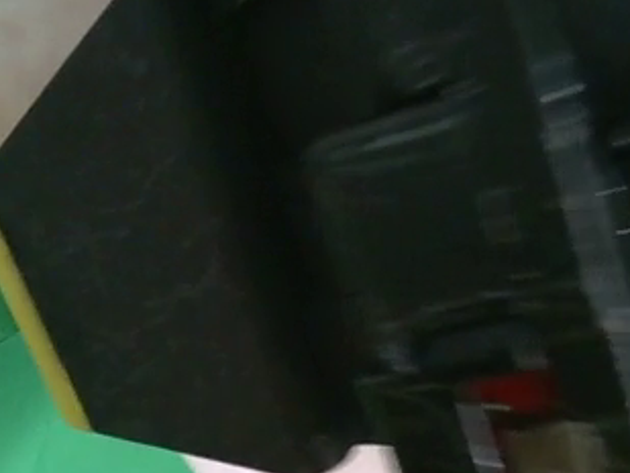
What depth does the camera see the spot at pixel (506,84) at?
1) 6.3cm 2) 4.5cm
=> 1
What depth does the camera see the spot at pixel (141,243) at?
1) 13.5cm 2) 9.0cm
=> 2
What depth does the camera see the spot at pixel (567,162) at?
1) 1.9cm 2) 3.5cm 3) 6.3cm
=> 3
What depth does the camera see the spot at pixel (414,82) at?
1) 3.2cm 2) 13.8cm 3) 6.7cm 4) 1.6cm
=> 3
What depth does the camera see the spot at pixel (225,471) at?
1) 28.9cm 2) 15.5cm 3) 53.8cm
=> 2
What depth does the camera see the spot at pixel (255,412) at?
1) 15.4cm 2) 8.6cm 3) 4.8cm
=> 2
